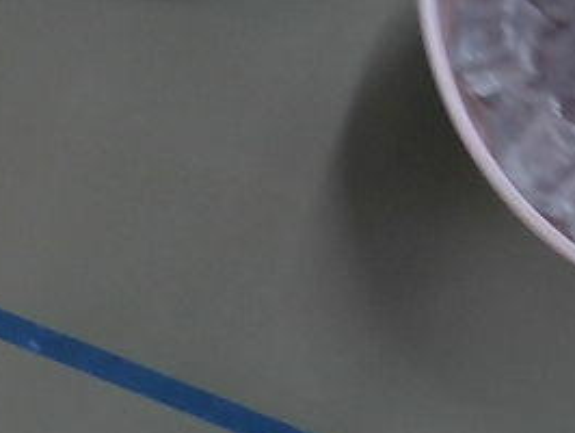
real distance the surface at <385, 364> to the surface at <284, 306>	4.2 cm
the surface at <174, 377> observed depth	35.5 cm
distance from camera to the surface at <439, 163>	35.8 cm
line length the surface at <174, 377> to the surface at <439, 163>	12.1 cm
